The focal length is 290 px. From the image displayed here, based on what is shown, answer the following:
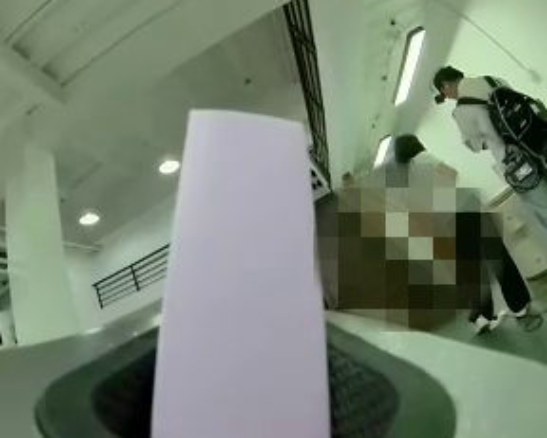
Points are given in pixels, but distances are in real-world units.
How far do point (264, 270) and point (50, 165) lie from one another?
6.875 feet

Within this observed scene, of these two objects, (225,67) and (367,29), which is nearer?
(367,29)

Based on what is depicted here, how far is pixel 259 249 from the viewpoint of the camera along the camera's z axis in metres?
0.081

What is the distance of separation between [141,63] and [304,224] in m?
1.776

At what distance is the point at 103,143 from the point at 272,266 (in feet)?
22.191

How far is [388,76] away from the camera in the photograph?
10.180 feet

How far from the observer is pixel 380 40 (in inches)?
96.83

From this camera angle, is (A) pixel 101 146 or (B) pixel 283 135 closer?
(B) pixel 283 135

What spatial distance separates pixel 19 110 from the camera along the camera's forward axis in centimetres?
141.8

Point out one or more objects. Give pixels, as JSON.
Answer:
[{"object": "folder", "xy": [242, 338]}]

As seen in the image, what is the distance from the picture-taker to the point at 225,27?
143.2 centimetres

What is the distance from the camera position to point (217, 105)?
6.296m

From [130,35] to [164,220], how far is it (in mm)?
6693

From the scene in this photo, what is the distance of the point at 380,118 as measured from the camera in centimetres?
396.6

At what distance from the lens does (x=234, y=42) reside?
5.089m

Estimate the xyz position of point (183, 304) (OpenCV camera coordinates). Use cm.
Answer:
(-2.3, 2.3, 7.2)

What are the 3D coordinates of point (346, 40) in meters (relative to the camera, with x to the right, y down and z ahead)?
(0.671, -1.528, 2.171)

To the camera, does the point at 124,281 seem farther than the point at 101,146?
Yes
